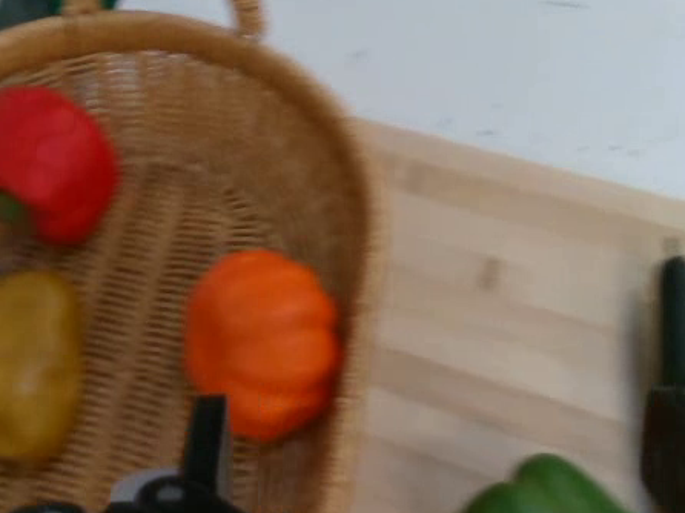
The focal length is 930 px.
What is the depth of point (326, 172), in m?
0.472
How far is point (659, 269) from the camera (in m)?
0.454
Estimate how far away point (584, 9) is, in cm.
58.5
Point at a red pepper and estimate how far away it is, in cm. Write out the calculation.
Location: (42, 163)
Edges: (15, 195), (82, 109)
Size in the image = sqrt((82 - 15)**2 + (195 - 109)**2) = 109 px
True size ~ 5.6 cm
Depth = focal length * true size / size in the image = 930 * 5.6 / 109 = 47.8 cm
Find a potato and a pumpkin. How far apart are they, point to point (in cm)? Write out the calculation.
Potato: pixel (16, 366), depth ~ 40.3 cm
Pumpkin: pixel (261, 340), depth ~ 38.3 cm
Offset in the image plane ~ 10.7 cm
Depth offset = 40.3 - 38.3 = 2.0 cm
Straight-line distance = sqrt(offset in the image plane**2 + depth offset**2) = sqrt(10.7**2 + 2.0**2) = 10.9 cm
